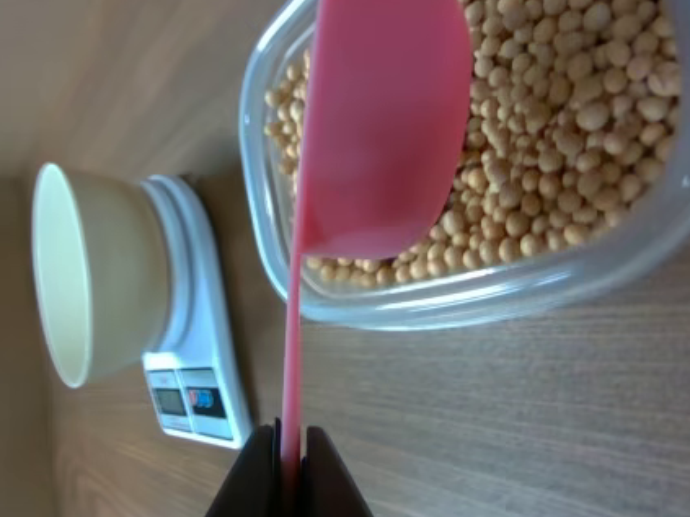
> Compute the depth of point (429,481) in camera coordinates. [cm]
25 centimetres
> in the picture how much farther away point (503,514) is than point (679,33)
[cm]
12 centimetres
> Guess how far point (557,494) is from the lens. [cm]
21 centimetres
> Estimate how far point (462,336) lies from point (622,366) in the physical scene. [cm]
6 centimetres
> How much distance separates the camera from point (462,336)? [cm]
23 centimetres
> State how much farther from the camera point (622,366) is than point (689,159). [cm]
8 centimetres
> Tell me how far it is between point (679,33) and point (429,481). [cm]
21 centimetres
